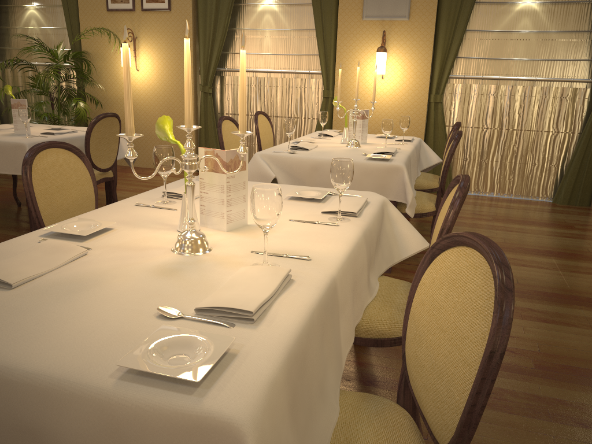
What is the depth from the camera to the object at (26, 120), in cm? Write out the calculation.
Edge pixels: (26, 107), (26, 138)
Actual span across the view: about 23.3 cm
Span in pixels = 138 - 107 = 31 px
Focal length: about 510 px
Depth = focal length * actual span / span in pixels = 510 * 23.3 / 31 = 383.3 cm
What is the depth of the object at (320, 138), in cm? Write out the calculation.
Edge pixels: (310, 137), (330, 138)
Actual span across the view: about 17.0 cm
Span in pixels = sqrt((330 - 310)^2 + (138 - 137)^2) = 20 px
Depth = focal length * actual span / span in pixels = 510 * 17.0 / 20 = 433.5 cm
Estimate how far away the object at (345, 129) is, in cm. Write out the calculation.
Edge pixels: (338, 100), (346, 143)
Actual span across the view: about 35.6 cm
Span in pixels = sqrt((346 - 338)^2 + (143 - 100)^2) = 44 px
Depth = focal length * actual span / span in pixels = 510 * 35.6 / 44 = 412.6 cm
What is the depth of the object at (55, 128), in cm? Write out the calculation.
Edge pixels: (44, 129), (67, 128)
Actual span across the view: about 20.1 cm
Span in pixels = sqrt((67 - 44)^2 + (129 - 128)^2) = 23 px
Depth = focal length * actual span / span in pixels = 510 * 20.1 / 23 = 445.7 cm
